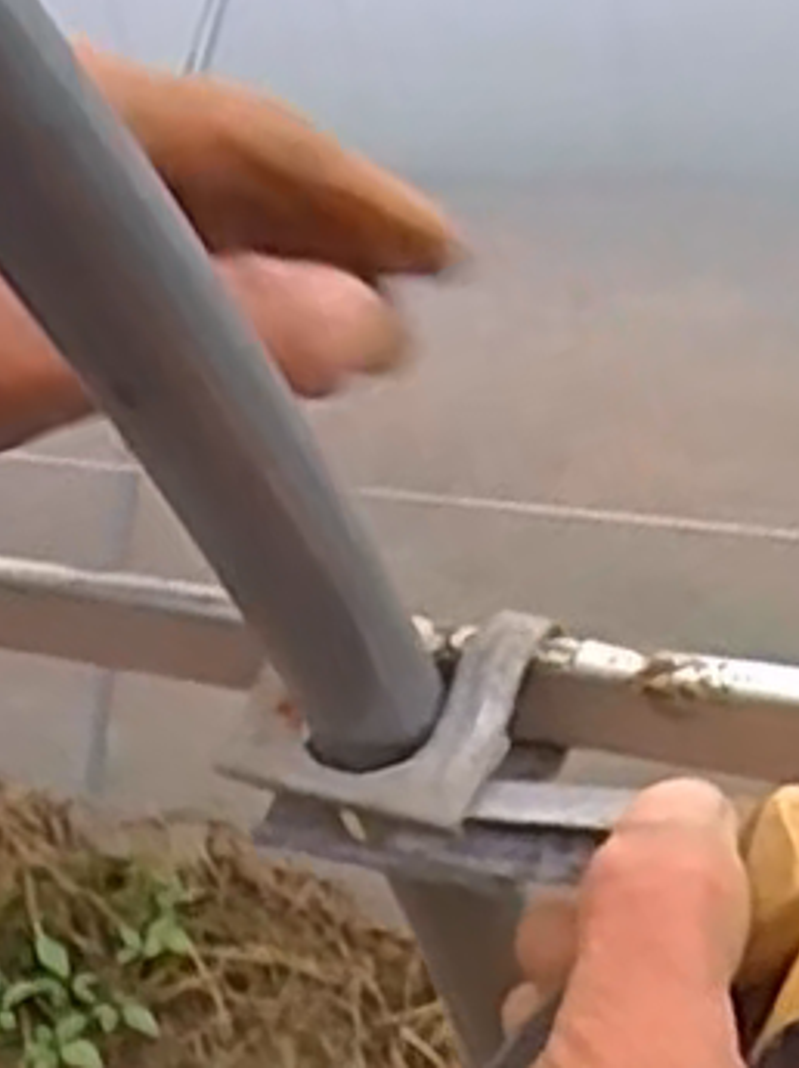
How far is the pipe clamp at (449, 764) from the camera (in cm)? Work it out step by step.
Endpoints: (263, 787), (629, 790)
Real span ~ 6.5 cm
Apparent span = sqrt((629 - 263)**2 + (790 - 787)**2) = 366 px
Focal length ~ 1860 px
Distance = focal length * real span / apparent span = 1860 * 6.5 / 366 = 33.0 cm
